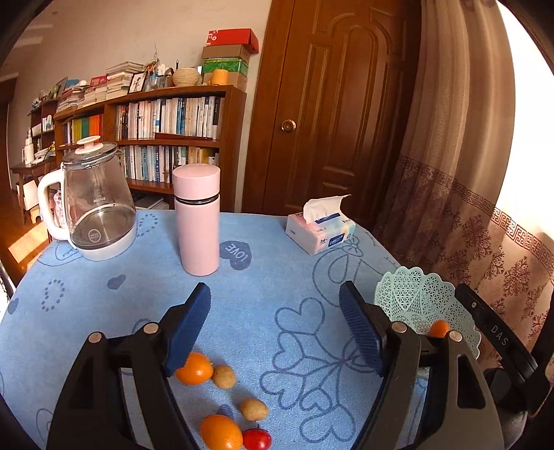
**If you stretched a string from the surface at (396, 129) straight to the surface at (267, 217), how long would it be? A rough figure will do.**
Best guess: 38 in.

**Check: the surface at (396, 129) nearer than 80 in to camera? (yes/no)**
Yes

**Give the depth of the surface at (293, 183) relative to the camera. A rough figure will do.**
Maybe 46 in.

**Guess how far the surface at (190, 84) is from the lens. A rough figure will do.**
About 31 in.

